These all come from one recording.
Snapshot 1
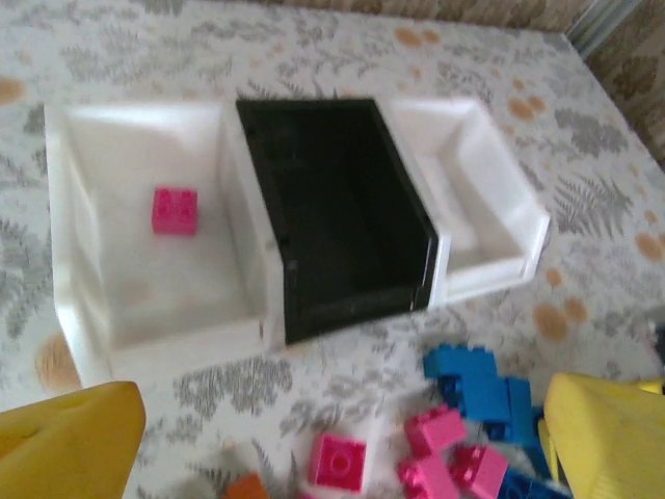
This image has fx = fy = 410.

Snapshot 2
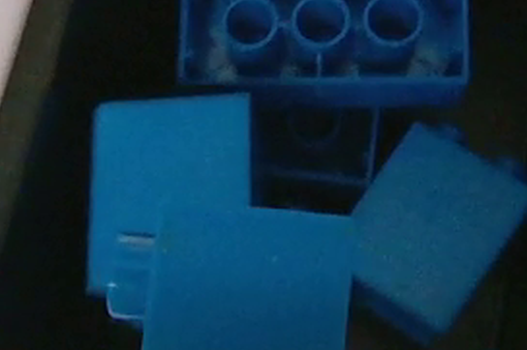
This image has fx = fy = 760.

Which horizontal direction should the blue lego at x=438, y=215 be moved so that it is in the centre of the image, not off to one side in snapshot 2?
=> left
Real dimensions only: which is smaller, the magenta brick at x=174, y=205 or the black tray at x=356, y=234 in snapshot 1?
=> magenta brick
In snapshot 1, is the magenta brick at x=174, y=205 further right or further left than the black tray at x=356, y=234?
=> left
